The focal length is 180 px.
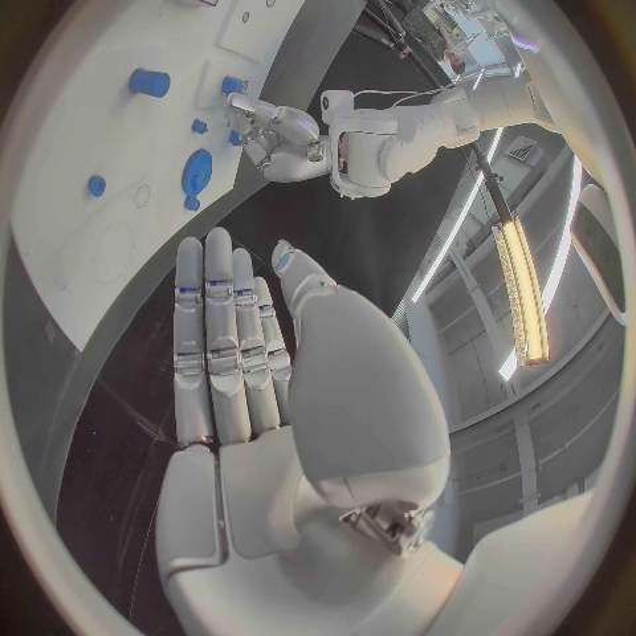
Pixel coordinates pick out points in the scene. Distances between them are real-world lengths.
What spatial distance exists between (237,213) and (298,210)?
33.8 cm

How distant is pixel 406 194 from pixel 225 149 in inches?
42.25

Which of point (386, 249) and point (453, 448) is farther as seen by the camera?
point (453, 448)

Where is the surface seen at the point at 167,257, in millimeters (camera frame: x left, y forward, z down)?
(241, 235, -79)

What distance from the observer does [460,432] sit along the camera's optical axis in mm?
1295

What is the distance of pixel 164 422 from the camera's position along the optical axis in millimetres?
467

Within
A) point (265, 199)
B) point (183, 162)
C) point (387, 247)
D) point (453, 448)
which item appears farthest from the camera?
point (453, 448)

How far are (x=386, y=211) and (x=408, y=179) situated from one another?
0.233 metres

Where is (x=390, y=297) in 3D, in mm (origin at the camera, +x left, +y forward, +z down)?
(-559, 1196, -111)

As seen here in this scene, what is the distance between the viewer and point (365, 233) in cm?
101.0

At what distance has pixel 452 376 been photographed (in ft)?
7.289

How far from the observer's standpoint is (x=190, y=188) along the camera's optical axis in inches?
7.70

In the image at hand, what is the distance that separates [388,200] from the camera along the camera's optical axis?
935 millimetres

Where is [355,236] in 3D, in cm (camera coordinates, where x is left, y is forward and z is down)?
(-26.6, 101.5, -38.8)

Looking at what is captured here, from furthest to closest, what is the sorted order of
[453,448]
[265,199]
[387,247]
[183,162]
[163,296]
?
[453,448] → [387,247] → [265,199] → [163,296] → [183,162]

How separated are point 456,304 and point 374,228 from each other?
2.280 metres

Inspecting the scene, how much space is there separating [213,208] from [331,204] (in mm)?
766

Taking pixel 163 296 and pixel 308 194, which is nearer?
pixel 163 296

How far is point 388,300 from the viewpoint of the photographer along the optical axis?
1205 millimetres

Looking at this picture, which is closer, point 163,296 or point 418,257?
point 163,296

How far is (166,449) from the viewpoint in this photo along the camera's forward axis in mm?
438

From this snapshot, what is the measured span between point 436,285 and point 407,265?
1.859 metres

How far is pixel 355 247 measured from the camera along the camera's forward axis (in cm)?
103.9
